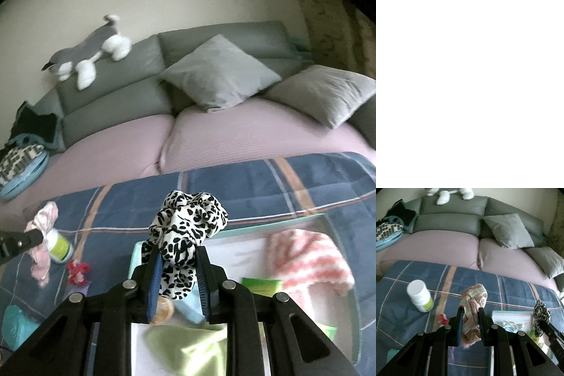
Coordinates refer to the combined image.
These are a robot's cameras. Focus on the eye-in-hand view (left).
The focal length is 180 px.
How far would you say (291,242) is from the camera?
19.5cm

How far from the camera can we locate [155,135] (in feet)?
2.212

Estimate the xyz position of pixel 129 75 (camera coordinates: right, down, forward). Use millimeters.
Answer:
(-318, -650, 825)

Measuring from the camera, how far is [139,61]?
2.612 feet

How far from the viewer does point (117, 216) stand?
33.9 centimetres

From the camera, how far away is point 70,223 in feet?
1.188

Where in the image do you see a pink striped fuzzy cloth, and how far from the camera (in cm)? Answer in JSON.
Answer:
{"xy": [315, 260], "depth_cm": 15.4}

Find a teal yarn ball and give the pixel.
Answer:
(14, 324)

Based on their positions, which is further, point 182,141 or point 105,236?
point 182,141

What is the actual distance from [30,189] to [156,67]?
37.83 inches

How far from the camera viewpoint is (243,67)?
59.3cm

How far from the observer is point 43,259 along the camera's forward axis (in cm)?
13.0

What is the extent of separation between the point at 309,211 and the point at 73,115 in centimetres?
126.9

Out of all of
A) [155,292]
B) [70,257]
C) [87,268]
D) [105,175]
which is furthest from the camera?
[105,175]

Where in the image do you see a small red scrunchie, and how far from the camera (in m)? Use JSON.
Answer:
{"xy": [78, 270], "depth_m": 0.238}

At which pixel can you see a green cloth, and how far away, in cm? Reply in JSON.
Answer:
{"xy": [191, 347], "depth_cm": 12.4}

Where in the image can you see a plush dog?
(89, 58)

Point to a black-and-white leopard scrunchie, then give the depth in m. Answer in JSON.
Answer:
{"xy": [188, 225], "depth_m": 0.121}

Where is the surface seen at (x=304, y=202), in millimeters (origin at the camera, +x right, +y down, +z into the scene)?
(204, 21, 261)

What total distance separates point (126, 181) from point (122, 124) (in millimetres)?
561

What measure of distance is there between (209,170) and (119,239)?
233 millimetres

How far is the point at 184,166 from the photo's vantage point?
17.80 inches

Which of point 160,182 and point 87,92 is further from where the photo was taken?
point 87,92
